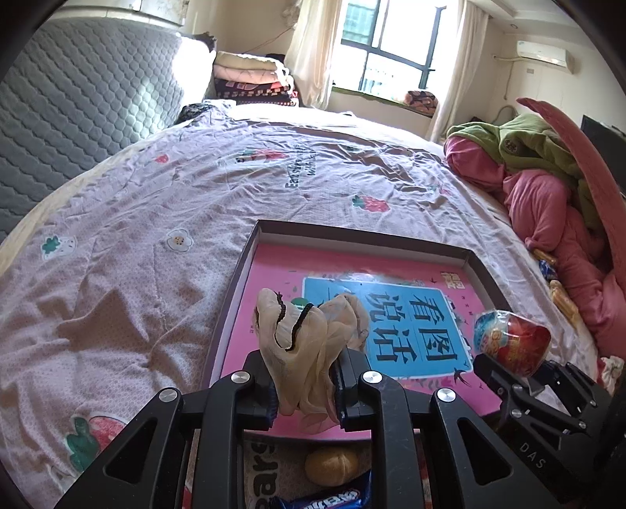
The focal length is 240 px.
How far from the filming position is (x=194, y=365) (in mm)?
165

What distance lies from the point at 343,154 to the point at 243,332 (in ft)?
1.82

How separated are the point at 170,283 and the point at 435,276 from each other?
1.019ft

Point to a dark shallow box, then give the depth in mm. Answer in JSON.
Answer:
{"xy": [352, 231], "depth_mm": 287}

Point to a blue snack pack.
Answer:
[328, 499]

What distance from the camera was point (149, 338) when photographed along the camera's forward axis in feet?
0.57

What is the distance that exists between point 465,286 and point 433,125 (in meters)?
2.90

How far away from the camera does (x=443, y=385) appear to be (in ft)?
0.56

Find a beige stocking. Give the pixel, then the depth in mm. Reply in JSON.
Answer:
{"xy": [308, 333], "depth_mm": 92}

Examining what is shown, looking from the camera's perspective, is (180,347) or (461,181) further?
(461,181)

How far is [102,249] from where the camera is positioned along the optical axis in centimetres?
22.0

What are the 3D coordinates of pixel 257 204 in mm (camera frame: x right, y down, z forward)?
(-79, -97, 352)

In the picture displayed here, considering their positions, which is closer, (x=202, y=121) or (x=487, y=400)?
(x=487, y=400)

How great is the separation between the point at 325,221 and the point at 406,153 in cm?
61.3

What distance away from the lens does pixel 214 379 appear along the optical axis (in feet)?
0.48

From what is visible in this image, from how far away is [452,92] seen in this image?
1844mm

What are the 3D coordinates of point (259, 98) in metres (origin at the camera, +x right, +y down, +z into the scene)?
(-0.361, -1.222, 1.403)

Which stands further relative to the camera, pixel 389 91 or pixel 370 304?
pixel 389 91

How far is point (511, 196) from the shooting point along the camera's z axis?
1.795ft

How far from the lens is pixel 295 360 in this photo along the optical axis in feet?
0.28

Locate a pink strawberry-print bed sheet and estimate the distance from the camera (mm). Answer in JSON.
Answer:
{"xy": [137, 243], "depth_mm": 235}
